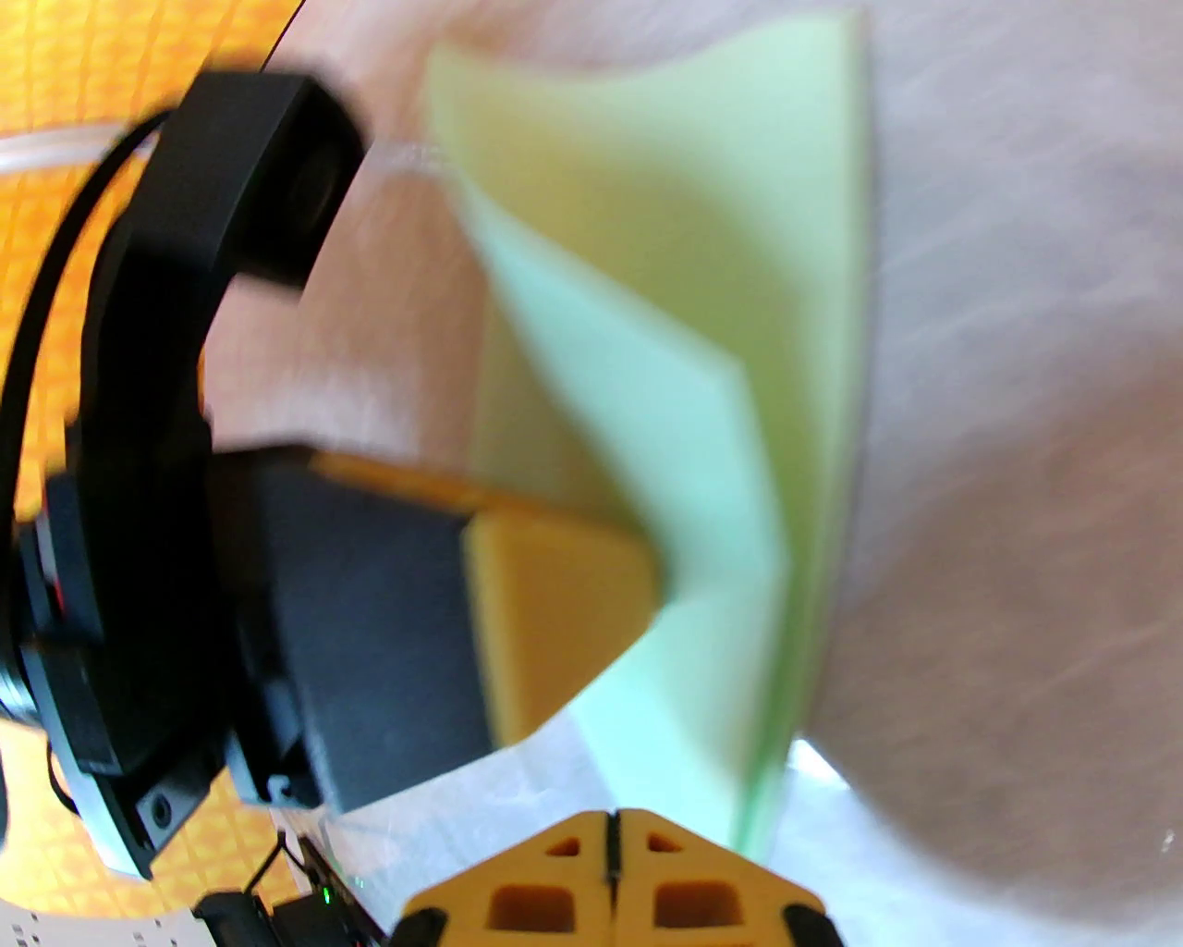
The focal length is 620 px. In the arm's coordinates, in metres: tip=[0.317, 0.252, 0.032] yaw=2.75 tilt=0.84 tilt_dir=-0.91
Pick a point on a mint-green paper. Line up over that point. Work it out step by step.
Mint-green paper: pixel (667, 225)
Where the gripper would land: (721, 751)
Offset right in the image ≈ -0.011 m
Offset up in the image ≈ 0.099 m
Image right, in the arm's axes = (cos(yaw), sin(yaw)) = (cos(2.75), sin(2.75)) = (-0.924, 0.382)
Image up, in the arm's axes = (-sin(yaw), cos(yaw)) = (-0.382, -0.924)
Move = offset right * image right + offset up * image up = -0.011 * (-0.924, 0.382) + 0.099 * (-0.382, -0.924) = (-0.028, -0.096) m
Goal = tip + move = (0.317, 0.252) + (-0.028, -0.096) = (0.289, 0.156) m
Distance to move = sqrt((-0.028)^2 + (-0.096)^2) = 0.100 m
Lined up already (within 0.02 m)? 0.100 >= 0.02, so no
